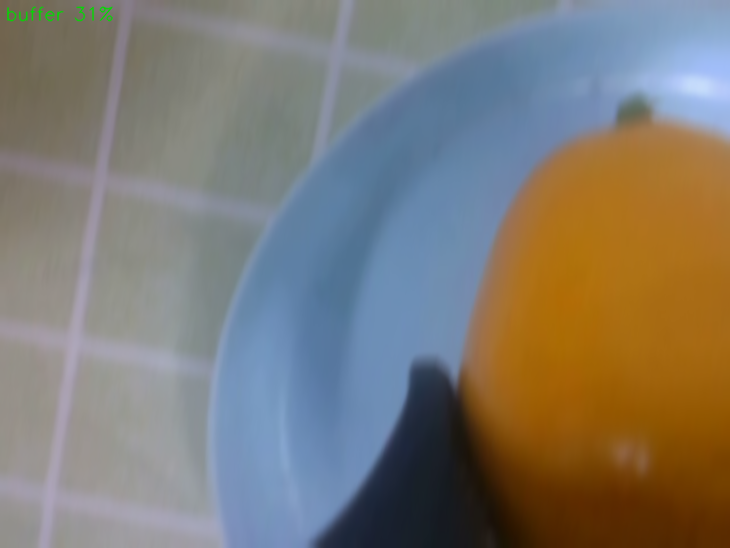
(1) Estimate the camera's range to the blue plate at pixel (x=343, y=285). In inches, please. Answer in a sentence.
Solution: The blue plate at pixel (x=343, y=285) lies at roughly 6.9 inches from the camera.
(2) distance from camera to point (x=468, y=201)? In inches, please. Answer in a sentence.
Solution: Seen from the camera, point (x=468, y=201) lies at a depth of 6.9 inches.
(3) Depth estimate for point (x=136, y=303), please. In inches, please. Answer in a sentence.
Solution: The distance from the camera to point (x=136, y=303) is 7.2 inches.
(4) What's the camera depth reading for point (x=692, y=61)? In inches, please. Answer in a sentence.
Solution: The camera sees point (x=692, y=61) at a depth of 6.6 inches.
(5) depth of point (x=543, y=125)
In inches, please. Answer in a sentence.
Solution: The image puts point (x=543, y=125) at a depth of 6.8 inches.
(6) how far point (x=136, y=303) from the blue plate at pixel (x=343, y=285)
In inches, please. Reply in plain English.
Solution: Straight-line distance, point (x=136, y=303) to the blue plate at pixel (x=343, y=285): 2.2 inches.
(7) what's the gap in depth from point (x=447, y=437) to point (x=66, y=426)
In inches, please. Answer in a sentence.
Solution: Relative to point (x=447, y=437), point (x=66, y=426) is further back by 3.7 inches.
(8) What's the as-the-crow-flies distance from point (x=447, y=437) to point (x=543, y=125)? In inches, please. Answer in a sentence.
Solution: The distance of point (x=447, y=437) from point (x=543, y=125) is about 4.1 inches.
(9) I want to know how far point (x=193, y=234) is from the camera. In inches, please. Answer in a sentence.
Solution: The depth of point (x=193, y=234) is 7.2 inches.
